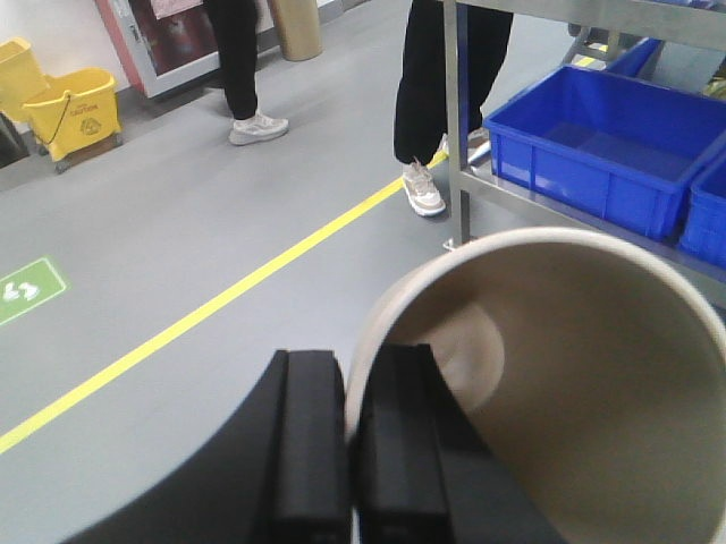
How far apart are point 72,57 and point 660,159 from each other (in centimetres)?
260.1

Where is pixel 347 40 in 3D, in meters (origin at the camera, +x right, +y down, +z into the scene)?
(-0.026, -1.231, 3.334)

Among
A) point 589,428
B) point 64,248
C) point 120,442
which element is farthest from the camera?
point 64,248

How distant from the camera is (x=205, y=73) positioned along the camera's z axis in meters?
3.03

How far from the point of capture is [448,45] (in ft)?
4.12

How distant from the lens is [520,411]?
0.18m

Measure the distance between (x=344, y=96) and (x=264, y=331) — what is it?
1516 mm

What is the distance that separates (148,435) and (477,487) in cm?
153.4

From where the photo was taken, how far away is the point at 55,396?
5.197 ft

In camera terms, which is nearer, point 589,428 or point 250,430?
point 250,430

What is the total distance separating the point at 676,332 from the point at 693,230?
1.13m

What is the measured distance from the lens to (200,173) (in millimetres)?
2395

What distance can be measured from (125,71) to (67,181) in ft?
2.42

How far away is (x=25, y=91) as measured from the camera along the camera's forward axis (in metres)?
2.42

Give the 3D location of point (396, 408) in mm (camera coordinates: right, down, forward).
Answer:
(7, 26, 90)

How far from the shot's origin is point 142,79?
9.158 ft

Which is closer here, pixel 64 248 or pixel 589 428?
pixel 589 428

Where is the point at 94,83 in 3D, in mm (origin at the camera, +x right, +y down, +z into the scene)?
(-1240, -793, 2716)

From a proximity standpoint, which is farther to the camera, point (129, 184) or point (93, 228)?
point (129, 184)

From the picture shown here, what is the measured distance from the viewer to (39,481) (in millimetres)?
1388

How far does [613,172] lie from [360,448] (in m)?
1.18

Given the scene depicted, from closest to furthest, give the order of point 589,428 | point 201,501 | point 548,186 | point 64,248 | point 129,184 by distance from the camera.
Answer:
point 201,501
point 589,428
point 548,186
point 64,248
point 129,184

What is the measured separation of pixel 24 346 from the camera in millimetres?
1761
